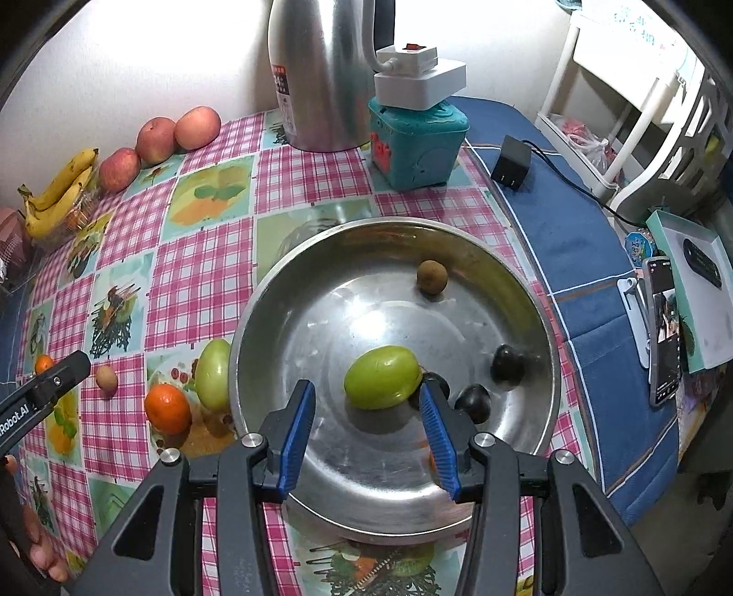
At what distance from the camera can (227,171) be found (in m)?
0.285

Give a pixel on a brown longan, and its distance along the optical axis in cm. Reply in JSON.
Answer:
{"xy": [431, 276], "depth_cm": 21.2}

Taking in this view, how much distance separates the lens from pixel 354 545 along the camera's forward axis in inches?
5.84

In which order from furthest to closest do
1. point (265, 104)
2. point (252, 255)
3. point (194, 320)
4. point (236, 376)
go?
point (265, 104) > point (252, 255) > point (194, 320) > point (236, 376)

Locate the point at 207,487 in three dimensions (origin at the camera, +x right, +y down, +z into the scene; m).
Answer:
(-0.045, 0.050, 0.060)

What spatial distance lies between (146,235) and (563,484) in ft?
1.318

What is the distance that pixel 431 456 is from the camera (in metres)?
0.178

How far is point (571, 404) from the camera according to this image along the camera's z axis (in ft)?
0.622

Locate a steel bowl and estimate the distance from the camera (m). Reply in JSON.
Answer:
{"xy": [527, 316], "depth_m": 0.193}

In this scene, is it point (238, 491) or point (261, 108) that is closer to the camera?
point (238, 491)

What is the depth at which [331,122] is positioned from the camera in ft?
0.856

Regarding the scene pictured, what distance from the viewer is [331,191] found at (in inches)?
10.54

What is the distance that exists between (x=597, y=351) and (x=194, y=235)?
43.0cm

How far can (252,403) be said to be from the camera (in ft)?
0.559

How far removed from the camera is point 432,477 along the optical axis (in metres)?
0.173

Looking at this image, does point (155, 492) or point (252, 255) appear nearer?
point (155, 492)

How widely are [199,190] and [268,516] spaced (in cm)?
34.6

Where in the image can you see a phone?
[662, 330]

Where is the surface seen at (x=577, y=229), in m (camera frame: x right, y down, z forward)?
(0.260, -0.106, 0.261)

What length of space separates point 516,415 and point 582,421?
0.082 meters

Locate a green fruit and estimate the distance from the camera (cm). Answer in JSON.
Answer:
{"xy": [382, 377], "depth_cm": 16.6}
